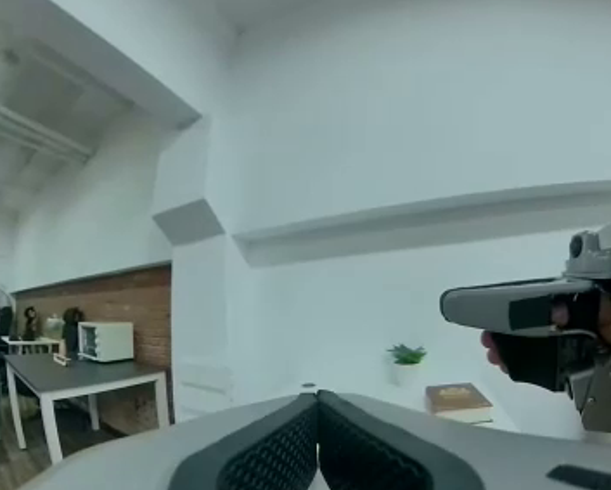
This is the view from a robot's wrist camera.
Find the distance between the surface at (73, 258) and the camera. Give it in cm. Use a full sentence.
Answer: The distance from the camera to the surface at (73, 258) is 200 cm.
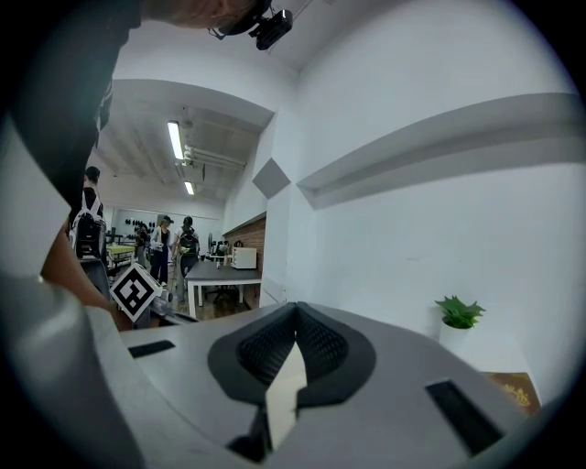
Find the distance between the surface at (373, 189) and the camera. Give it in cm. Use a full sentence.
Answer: The distance from the camera to the surface at (373, 189) is 57 cm.
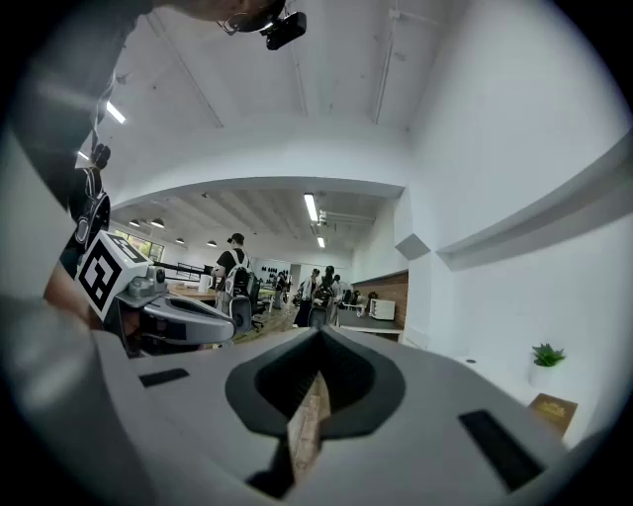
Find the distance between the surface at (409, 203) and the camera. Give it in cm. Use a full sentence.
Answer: The distance from the camera to the surface at (409, 203) is 115 cm.
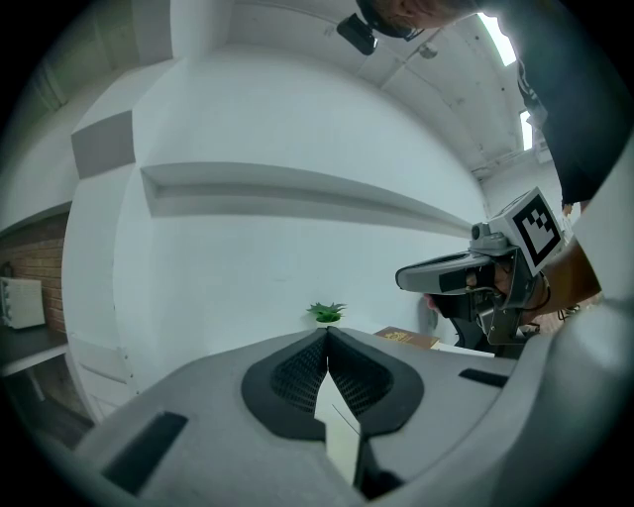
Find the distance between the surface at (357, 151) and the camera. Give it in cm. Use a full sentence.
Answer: The distance from the camera to the surface at (357, 151) is 69 cm.
